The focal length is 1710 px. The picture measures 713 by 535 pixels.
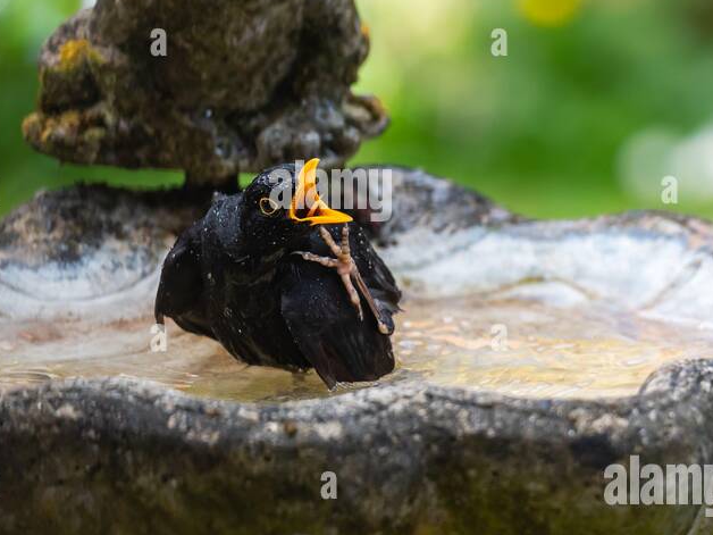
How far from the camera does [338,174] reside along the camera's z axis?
2.98 m

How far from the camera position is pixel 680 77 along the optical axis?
20.3 ft

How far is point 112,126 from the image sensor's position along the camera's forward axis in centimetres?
290

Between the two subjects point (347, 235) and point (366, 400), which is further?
point (347, 235)

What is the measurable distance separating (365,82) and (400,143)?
0.91ft

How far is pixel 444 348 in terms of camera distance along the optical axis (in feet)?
8.72

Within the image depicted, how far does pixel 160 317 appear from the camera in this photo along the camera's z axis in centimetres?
248

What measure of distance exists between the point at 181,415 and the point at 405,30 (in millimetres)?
4182

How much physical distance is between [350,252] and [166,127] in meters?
0.67

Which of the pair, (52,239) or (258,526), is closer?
(258,526)

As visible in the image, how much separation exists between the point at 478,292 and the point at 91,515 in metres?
1.31

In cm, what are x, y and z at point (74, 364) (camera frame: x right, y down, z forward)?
(-42, 15, 257)

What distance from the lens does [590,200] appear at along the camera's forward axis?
585 centimetres

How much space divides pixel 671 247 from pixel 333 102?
639 millimetres

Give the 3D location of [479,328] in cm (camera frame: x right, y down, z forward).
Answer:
(20, 10, 279)

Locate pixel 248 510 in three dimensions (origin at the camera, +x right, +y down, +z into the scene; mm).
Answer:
(-115, 257, 1812)

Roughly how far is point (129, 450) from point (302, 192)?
57cm

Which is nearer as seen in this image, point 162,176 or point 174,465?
point 174,465

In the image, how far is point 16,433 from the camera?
1.84 meters

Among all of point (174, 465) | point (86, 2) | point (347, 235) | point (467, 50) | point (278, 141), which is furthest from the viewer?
point (467, 50)

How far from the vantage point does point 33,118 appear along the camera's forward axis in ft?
9.75

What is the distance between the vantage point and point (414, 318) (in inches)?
113

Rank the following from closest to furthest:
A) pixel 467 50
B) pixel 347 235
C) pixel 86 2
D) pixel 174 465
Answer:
pixel 174 465 → pixel 347 235 → pixel 86 2 → pixel 467 50
